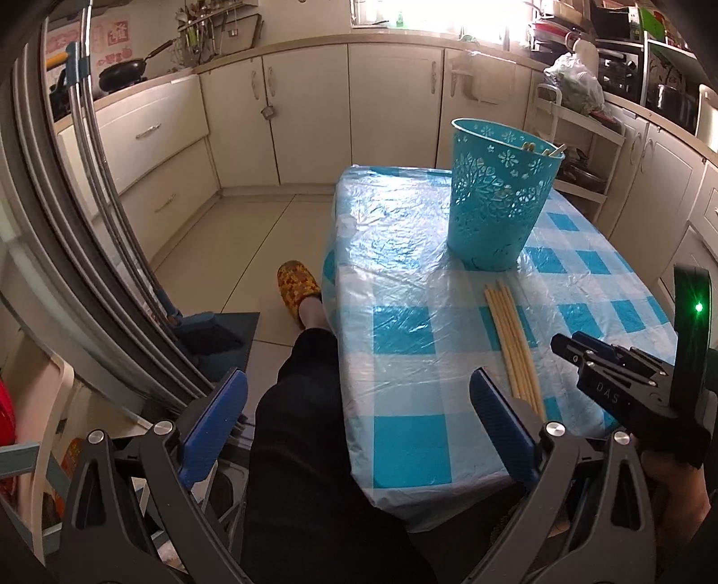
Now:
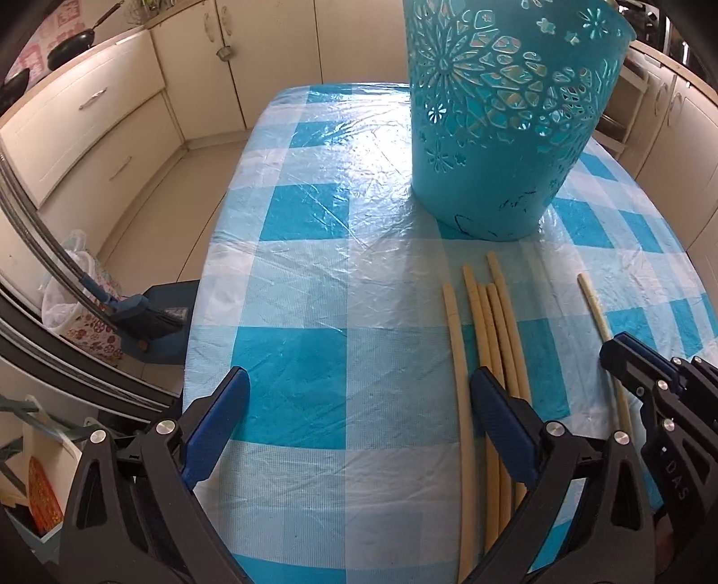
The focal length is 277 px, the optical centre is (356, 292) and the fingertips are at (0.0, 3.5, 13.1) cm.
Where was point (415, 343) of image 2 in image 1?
[459, 313]
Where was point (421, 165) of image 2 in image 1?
[454, 232]
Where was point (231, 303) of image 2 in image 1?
[366, 295]
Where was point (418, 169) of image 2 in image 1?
[452, 234]
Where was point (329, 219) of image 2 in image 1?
[406, 258]
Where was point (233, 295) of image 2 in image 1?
[365, 291]
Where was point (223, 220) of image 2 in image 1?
[345, 255]
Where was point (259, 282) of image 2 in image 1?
[378, 286]
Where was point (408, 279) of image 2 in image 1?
[452, 288]
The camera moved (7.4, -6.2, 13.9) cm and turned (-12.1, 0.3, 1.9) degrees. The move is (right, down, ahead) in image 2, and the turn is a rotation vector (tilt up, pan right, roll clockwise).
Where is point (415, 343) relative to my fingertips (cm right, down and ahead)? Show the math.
Match in image 1: (459, 313)
Lens distortion: small
With the camera's turn undone = (459, 313) rotated by (12.1, -0.3, -1.9) degrees = (458, 251)
Disparity in y = 251 − 343 = -92 px
Pixels from centre = 251 − 292 = -41 px
Depth = (focal length × move down − pixels from centre × move ahead) / disparity = (277 × (-6.2) − (-41) × 13.9) / (-92) = (-1717.4 − (-569.9)) / (-92) = -1147.5 / (-92) = 12.5 cm
Right of the camera = (x − centre x) × depth / focal length = (415 − 356) × 12.5 / 277 = 2.7 cm
Down from the camera = (y − centre y) × depth / focal length = (343 − 292) × 12.5 / 277 = 2.3 cm
From the fingertips = (right, down, depth) − fingertips = (2.7, 2.3, 12.5) − (0.0, 3.5, 13.1) = (2.7, -1.2, -0.6) cm
Would closing now pinch that exact spot? maybe
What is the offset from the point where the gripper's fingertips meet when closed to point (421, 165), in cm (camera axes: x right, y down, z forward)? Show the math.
Match in image 1: (454, 232)
Lens distortion: too large to triangulate
Estimated depth ≈ 15.2 cm
Right of the camera ≈ 3.9 cm
Down from the camera ≈ -7.7 cm
From the fingertips = (right, down, depth) − fingertips = (3.9, -7.7, 15.2) − (0.0, 3.5, 13.1) = (3.9, -11.2, 2.1) cm
Would closing now pinch that exact spot? no
